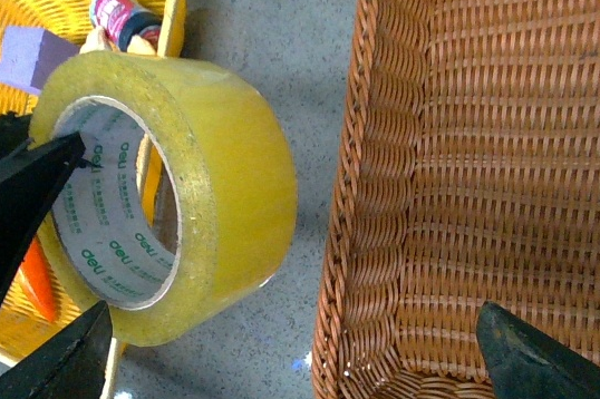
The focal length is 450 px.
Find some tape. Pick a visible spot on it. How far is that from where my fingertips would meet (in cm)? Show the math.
Where the fingertips would meet: pixel (283, 313), depth ≈ 10.0 cm
Tape: pixel (211, 127), depth ≈ 14.8 cm
Forward = object depth - fingertip depth = 14.8 - 10.0 = 4.8 cm
Right of the fingertips ≈ -2.0 cm
Down from the fingertips ≈ -5.1 cm
Total distance = sqrt(forward^2 + right^2 + down^2) = sqrt(4.8^2 + (-2.0)^2 + (-5.1)^2) = 7.3 cm
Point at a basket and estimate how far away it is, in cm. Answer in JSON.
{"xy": [468, 186], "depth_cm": 28.2}
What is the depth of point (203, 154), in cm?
14.3
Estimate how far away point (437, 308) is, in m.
0.280
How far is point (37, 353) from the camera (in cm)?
7.8
